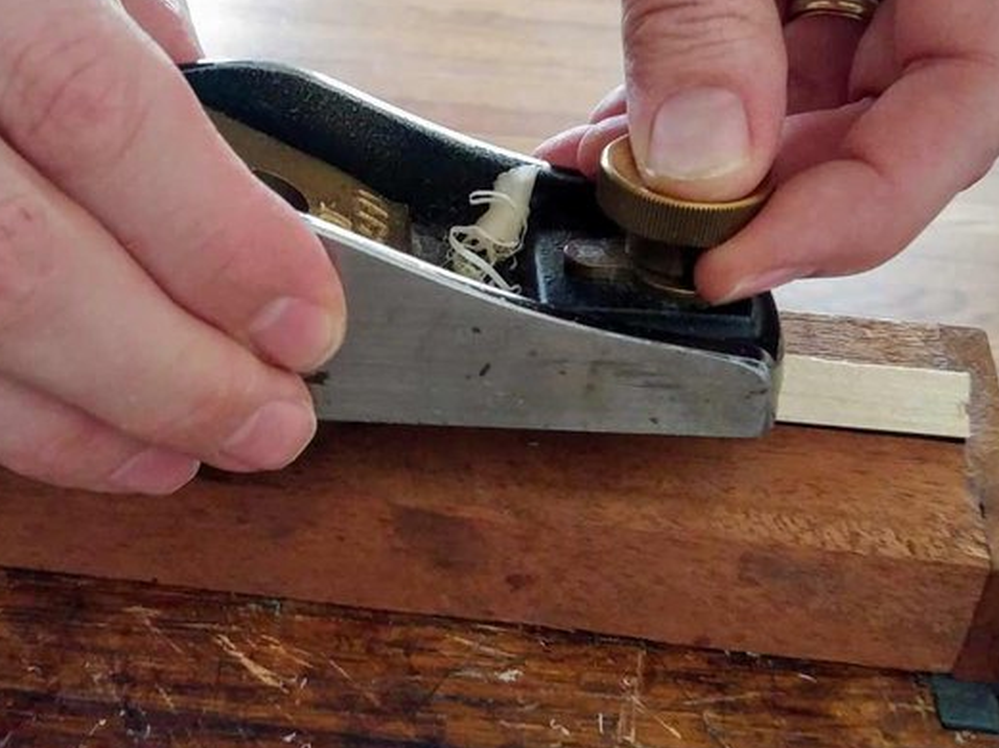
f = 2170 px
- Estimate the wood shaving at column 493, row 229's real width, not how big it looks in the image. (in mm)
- 11 mm
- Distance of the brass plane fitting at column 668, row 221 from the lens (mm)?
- 331 mm
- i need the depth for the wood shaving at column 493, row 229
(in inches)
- 14.0 in
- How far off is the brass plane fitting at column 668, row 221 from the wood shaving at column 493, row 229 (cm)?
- 3.5 cm
